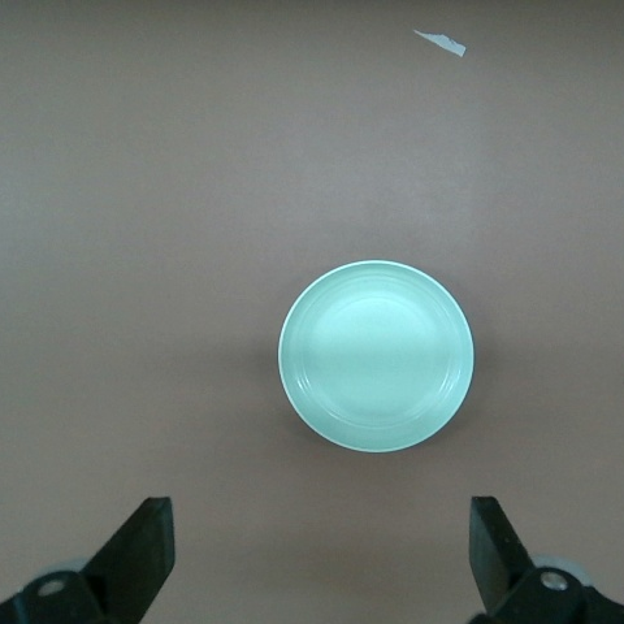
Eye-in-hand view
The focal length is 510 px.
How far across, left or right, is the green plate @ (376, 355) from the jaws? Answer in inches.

right: 1.3 in

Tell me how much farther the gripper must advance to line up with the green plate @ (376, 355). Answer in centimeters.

approx. 36.6 cm

